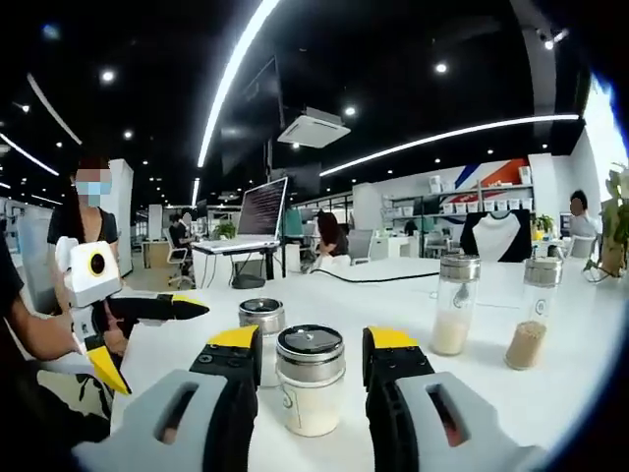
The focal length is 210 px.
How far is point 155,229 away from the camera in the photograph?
4980mm

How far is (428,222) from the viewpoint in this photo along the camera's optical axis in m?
3.354

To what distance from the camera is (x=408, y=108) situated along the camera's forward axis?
109.07 inches

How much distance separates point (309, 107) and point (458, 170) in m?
3.957

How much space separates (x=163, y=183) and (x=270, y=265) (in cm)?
625.0

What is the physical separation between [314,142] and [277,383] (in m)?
3.686

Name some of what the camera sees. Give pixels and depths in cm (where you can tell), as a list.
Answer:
- white table (491, 393)
- seasoning bottle (310, 391): 9.9 cm

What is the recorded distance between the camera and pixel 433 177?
174.25 inches

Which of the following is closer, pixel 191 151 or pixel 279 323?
pixel 279 323

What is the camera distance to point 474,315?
26.8cm

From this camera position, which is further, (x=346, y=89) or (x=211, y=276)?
(x=346, y=89)

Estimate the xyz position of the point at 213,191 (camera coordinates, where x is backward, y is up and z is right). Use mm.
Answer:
(-5835, 1369, -3063)

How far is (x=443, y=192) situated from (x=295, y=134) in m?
3.725

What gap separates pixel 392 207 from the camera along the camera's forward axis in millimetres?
5383

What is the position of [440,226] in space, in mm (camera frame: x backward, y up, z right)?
(-4350, 211, 3110)

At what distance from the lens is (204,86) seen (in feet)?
6.735

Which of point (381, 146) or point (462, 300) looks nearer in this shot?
point (462, 300)

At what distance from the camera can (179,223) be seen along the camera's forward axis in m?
3.150
